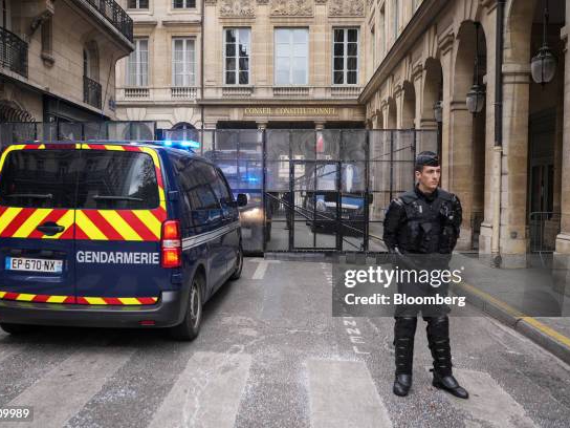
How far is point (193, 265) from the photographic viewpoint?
4756mm

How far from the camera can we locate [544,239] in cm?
1111

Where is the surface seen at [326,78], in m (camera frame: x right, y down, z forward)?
(2.61, -8.58, 28.79)

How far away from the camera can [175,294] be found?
4.35m

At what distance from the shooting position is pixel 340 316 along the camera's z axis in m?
6.02

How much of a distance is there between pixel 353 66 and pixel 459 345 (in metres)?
26.5

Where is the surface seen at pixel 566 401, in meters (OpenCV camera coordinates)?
(2.24, 1.49, 3.68)

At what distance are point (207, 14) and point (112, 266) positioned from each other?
2763cm

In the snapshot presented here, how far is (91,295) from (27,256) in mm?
739

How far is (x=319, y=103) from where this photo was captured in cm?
2876

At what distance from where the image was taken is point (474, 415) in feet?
11.0

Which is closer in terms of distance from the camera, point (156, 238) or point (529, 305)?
point (156, 238)

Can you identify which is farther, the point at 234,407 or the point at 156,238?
the point at 156,238

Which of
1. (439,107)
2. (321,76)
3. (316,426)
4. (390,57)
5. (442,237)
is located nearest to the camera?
(316,426)

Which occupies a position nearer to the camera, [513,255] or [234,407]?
[234,407]

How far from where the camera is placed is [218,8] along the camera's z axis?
2843 centimetres

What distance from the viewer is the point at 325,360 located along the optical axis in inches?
171

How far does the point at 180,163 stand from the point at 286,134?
690cm

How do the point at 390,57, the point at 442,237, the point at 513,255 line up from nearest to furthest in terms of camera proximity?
the point at 442,237, the point at 513,255, the point at 390,57

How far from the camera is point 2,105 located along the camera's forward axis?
12.4 m

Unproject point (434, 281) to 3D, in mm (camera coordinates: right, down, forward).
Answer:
(1224, 555, 3756)

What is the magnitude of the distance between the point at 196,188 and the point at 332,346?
2.33 metres

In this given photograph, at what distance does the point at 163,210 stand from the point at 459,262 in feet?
26.6
